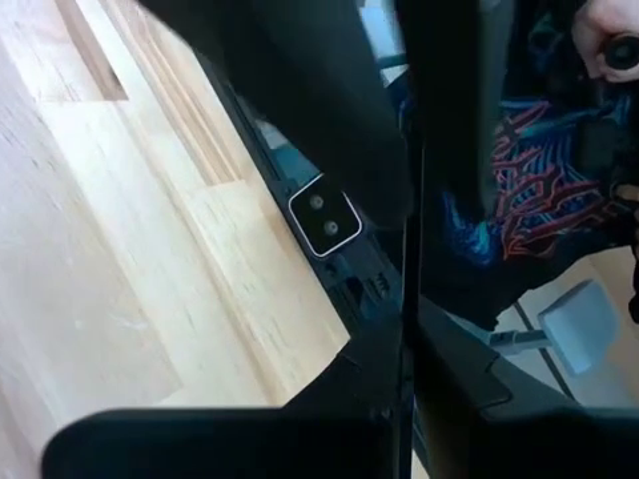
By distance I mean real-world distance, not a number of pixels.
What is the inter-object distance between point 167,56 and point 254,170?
0.314ft

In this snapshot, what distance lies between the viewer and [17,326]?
18.7 cm

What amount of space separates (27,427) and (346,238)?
0.18 m

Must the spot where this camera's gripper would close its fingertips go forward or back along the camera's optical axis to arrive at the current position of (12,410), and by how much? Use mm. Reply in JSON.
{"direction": "forward", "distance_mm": 67}

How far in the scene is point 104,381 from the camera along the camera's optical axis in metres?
0.20

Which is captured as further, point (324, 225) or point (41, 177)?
point (324, 225)

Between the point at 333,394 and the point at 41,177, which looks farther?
the point at 41,177

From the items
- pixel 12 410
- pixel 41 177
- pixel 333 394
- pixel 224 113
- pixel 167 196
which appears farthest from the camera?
pixel 224 113

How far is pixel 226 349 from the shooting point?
0.24 meters

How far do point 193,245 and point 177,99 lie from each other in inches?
4.18

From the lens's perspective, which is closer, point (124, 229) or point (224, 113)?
point (124, 229)

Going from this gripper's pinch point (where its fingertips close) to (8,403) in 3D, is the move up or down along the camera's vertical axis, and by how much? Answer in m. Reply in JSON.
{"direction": "down", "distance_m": 0.042}

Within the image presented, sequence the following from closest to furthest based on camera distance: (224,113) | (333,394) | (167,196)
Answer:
(333,394) < (167,196) < (224,113)

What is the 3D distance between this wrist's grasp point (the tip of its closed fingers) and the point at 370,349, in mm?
35

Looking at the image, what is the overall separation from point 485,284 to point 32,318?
2.226 ft

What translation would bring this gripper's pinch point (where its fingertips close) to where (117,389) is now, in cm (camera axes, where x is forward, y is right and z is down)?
(9.1, -11.0, 4.6)

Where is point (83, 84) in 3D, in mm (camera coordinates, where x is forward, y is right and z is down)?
(255, -131, -86)

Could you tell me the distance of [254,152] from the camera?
314 millimetres

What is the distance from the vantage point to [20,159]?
0.22 metres

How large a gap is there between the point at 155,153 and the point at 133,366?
0.406ft

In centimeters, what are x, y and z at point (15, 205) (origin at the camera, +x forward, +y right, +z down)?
(20.6, -13.4, -1.5)

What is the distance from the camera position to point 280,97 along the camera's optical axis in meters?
0.06

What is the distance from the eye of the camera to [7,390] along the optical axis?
0.18 m

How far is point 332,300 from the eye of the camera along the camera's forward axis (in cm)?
30.1

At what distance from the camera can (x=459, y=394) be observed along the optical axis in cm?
6.3

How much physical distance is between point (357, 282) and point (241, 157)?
0.12 meters

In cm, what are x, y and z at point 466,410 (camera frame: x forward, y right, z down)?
(6.0, 2.1, 2.5)
